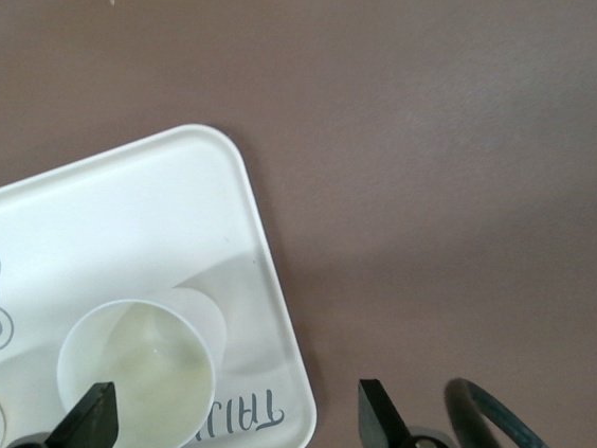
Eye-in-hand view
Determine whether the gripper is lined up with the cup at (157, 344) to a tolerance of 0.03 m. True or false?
False.
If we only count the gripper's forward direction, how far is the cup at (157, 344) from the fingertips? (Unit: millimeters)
107
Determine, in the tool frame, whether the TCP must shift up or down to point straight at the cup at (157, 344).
down
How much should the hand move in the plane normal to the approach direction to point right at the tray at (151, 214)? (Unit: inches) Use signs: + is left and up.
2.4, 2.5
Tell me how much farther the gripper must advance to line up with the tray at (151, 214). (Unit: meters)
0.113
